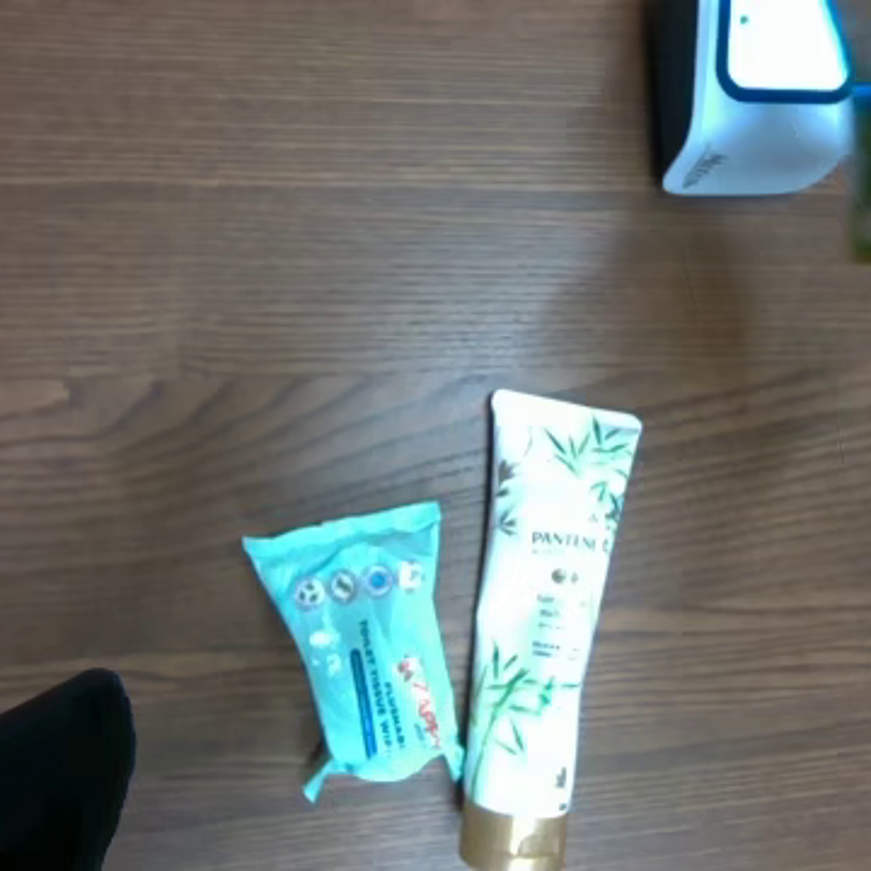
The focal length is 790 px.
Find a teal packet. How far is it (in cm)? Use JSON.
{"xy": [347, 569], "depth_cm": 34.8}
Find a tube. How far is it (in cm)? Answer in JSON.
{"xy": [562, 443], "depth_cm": 37.2}
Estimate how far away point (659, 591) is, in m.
0.401
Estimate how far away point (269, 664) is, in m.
0.360
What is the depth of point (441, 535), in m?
0.379
